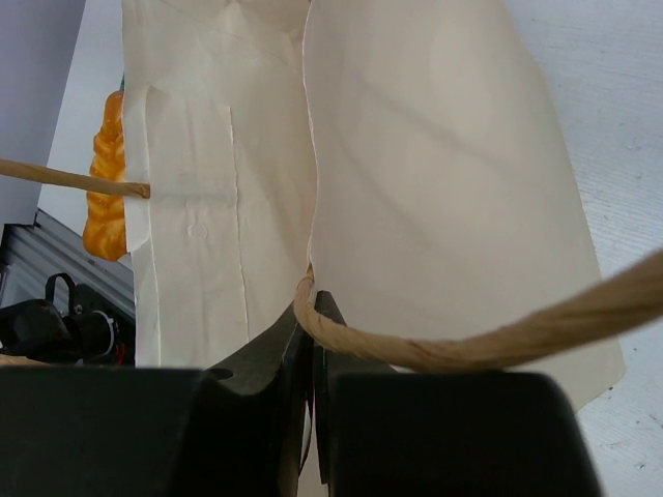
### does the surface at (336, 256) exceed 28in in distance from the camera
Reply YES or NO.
NO

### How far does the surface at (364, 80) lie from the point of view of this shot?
It's 0.371m away.

